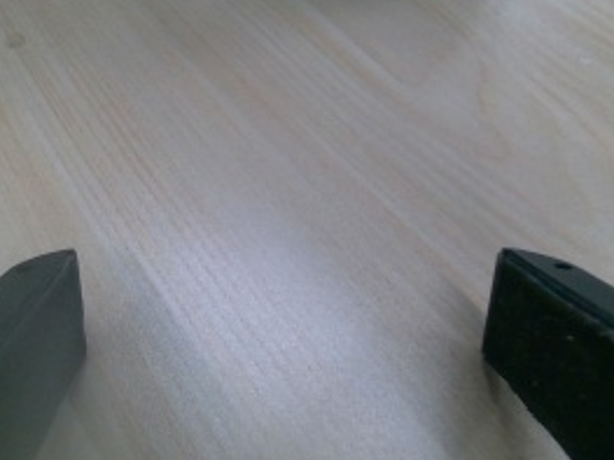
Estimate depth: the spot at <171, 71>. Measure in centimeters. 14 centimeters or so.
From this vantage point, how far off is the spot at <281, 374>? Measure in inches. 4 inches.
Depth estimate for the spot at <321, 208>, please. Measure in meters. About 0.12 meters.
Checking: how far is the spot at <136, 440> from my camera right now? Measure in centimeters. I'd say 9 centimeters.
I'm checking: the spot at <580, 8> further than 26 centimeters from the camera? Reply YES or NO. NO
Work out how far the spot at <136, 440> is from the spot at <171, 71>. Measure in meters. It's about 0.10 meters.
